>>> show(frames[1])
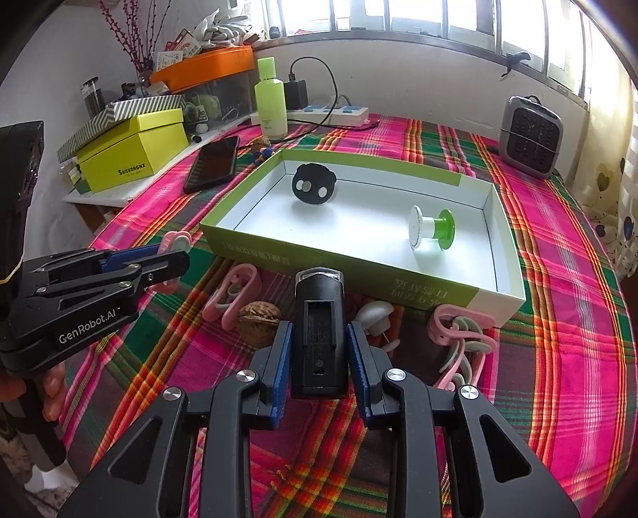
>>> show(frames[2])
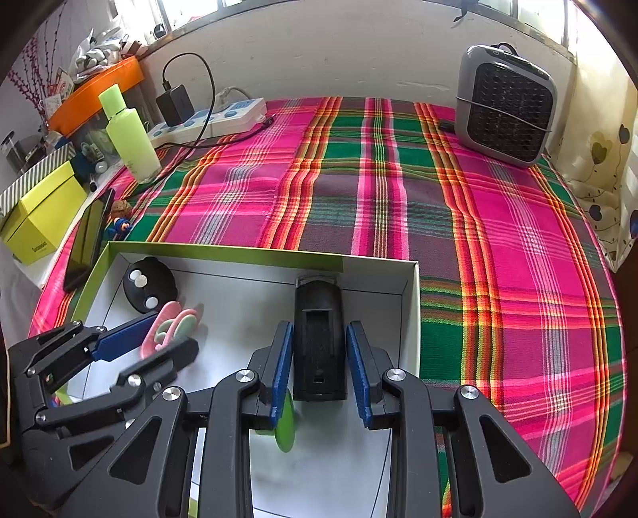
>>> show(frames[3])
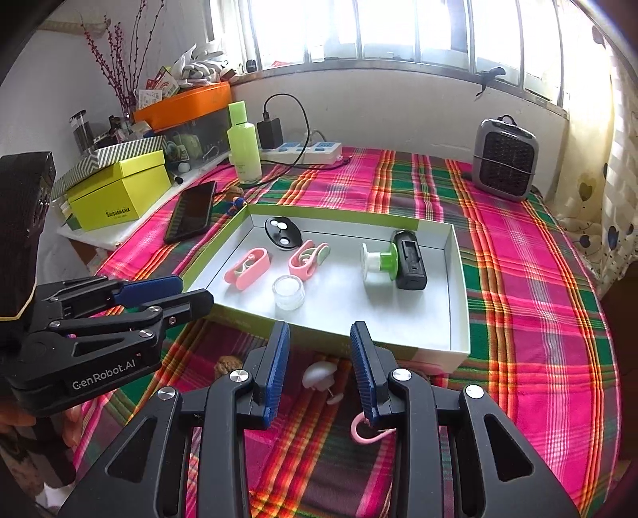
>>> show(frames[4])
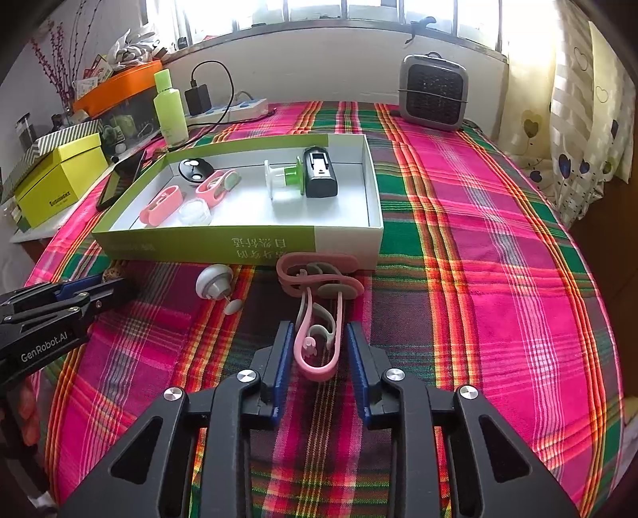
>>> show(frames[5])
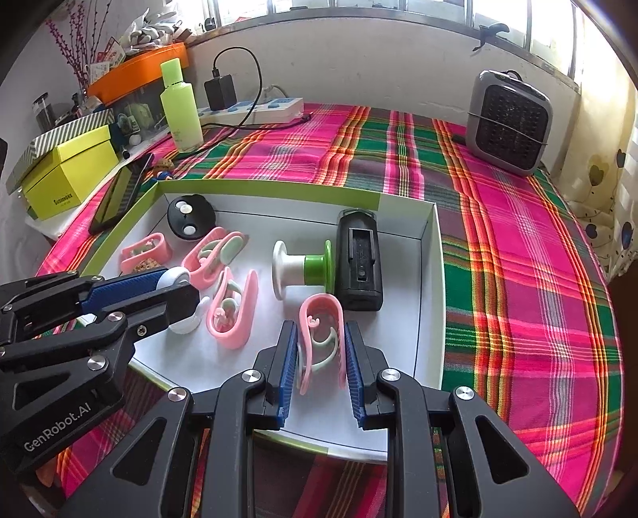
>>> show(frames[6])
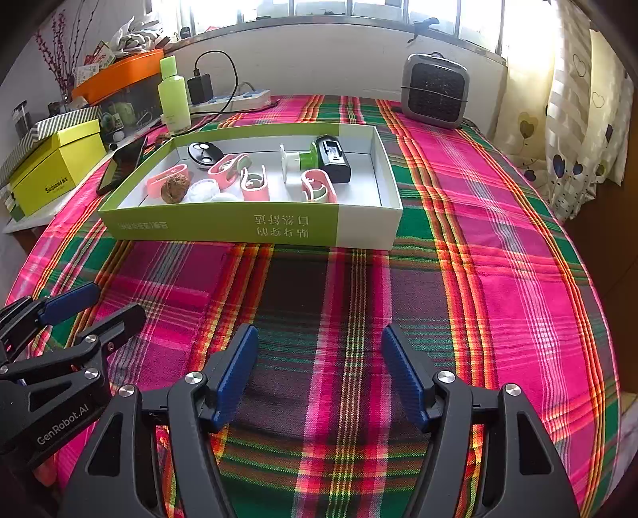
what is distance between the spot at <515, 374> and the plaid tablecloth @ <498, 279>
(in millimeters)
71 mm
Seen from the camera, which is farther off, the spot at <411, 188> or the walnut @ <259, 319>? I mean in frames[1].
the spot at <411, 188>
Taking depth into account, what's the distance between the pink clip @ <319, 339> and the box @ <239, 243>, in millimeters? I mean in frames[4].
73 mm
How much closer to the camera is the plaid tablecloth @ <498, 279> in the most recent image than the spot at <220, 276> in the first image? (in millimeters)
48 mm
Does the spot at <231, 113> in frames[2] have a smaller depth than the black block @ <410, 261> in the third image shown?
no
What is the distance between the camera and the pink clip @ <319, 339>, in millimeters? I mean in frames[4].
125 mm
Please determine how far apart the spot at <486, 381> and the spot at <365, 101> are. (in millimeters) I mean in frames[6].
529 mm
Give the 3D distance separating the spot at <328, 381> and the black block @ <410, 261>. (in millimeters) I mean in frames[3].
128 mm
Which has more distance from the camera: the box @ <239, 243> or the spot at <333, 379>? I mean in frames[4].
the box @ <239, 243>
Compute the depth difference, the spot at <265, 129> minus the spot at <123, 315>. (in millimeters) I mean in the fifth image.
235 mm
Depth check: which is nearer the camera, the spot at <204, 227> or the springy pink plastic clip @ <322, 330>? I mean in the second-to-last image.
the springy pink plastic clip @ <322, 330>
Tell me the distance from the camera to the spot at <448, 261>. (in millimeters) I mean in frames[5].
158 mm
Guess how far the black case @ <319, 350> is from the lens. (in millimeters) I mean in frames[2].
110 mm
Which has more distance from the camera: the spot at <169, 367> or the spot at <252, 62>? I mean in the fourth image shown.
the spot at <252, 62>
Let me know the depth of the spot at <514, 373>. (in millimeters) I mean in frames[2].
103 mm
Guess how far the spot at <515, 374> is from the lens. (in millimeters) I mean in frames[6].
101 mm
